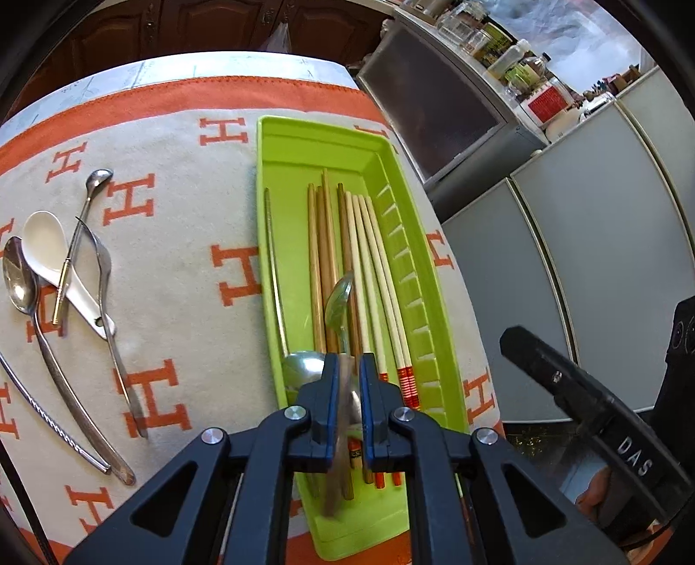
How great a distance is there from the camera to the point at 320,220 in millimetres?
206

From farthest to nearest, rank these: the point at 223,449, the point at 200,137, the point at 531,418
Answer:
the point at 531,418 → the point at 200,137 → the point at 223,449

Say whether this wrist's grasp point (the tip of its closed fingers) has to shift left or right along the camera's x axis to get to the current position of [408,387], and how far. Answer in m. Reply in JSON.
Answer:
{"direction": "right", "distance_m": 0.048}

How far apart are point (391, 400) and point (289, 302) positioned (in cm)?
11.1

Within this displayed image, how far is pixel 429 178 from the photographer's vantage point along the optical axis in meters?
0.622

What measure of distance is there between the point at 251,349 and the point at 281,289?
0.046 m

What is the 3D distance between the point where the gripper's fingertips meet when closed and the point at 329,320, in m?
0.047

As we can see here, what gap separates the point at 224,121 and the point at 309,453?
0.915 ft

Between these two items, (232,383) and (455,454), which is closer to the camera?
(455,454)

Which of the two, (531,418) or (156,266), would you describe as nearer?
(156,266)

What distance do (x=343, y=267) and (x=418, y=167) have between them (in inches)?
23.02

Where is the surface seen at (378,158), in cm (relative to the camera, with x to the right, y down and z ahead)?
(3.0, -12.6, 22.4)

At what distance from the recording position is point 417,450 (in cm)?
6.4

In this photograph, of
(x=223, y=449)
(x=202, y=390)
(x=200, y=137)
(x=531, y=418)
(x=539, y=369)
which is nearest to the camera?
(x=223, y=449)

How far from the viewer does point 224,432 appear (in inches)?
2.72

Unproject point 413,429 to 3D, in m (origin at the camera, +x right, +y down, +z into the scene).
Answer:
(0.021, 0.041, 0.072)

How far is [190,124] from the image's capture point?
0.187m

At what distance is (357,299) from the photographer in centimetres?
19.6

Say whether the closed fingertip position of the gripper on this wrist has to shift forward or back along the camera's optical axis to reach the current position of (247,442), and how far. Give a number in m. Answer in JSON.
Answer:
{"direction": "back", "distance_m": 0.059}

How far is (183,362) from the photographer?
0.141 meters

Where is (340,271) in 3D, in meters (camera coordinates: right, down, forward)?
(-0.004, -0.018, 0.203)

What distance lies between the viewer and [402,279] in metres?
0.209

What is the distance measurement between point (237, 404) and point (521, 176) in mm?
615

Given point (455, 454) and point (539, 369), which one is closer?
point (455, 454)

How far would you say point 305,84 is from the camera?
0.268 m

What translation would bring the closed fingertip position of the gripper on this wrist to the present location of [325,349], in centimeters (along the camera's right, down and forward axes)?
(-1.3, 0.2, 4.6)

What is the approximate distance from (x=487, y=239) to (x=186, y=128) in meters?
0.599
